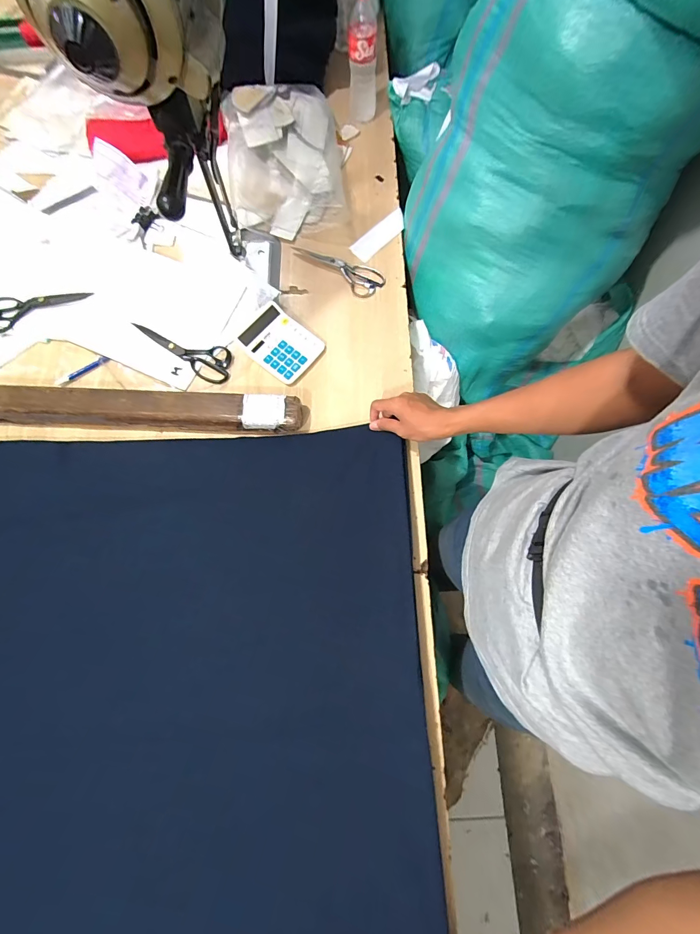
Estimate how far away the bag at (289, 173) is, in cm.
86.9
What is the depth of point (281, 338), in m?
0.704
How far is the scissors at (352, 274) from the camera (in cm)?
80.4
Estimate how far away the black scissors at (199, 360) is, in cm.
72.7
